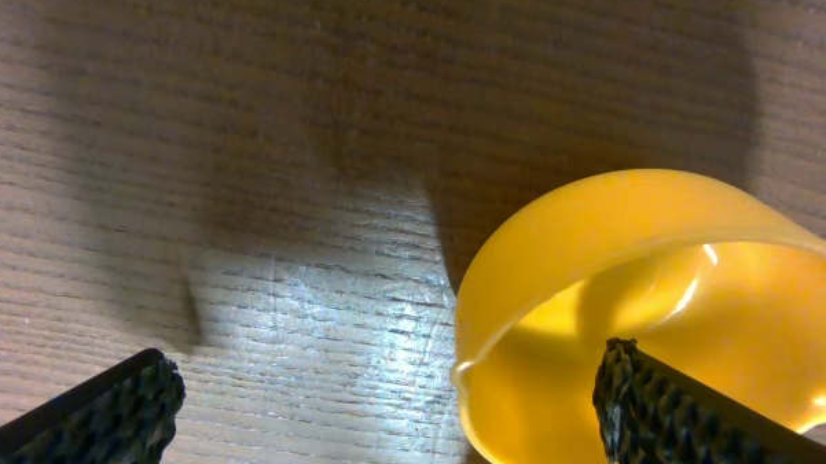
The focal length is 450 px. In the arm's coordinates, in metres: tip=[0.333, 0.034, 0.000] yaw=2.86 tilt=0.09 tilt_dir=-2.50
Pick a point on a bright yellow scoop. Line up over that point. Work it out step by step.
Bright yellow scoop: pixel (723, 299)
Spot straight below the gripper: (383, 345)
Gap right in the picture ≈ 0.068 m
Gap up in the picture ≈ 0.018 m
Picture right, in the arm's axes = (cos(yaw), sin(yaw)) = (cos(2.86), sin(2.86)) = (-0.961, 0.278)
Picture up, in the arm's axes = (-sin(yaw), cos(yaw)) = (-0.278, -0.961)
Move = gap right × picture right + gap up × picture up = 0.068 × (-0.961, 0.278) + 0.018 × (-0.278, -0.961) = (-0.070, 0.002) m
Goal = tip + move = (0.333, 0.034) + (-0.070, 0.002) = (0.263, 0.036) m
Distance to move = √((-0.070)² + 0.002²) = 0.070 m
Already lined up (within 0.02 m)? 0.070 ≥ 0.02, so no
